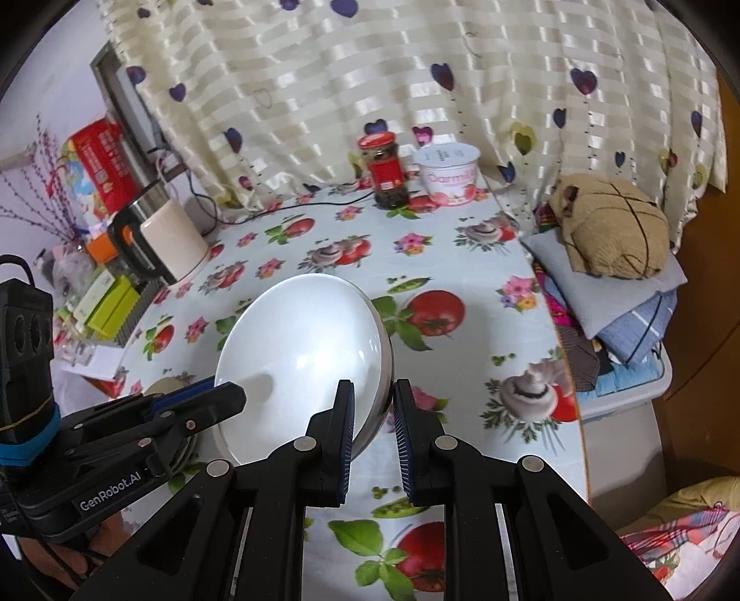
Depth of pixel (513, 356) from the viewer? 256 millimeters
In terms of depth, which comes first from the camera: pixel (486, 450) or pixel (434, 111)? pixel (486, 450)
Let me check the distance from pixel (319, 114) to pixel (534, 454). 644 millimeters
Between pixel (315, 290) and pixel (513, 356), how far is it? 206 millimeters
depth of pixel (315, 290) 162 millimeters
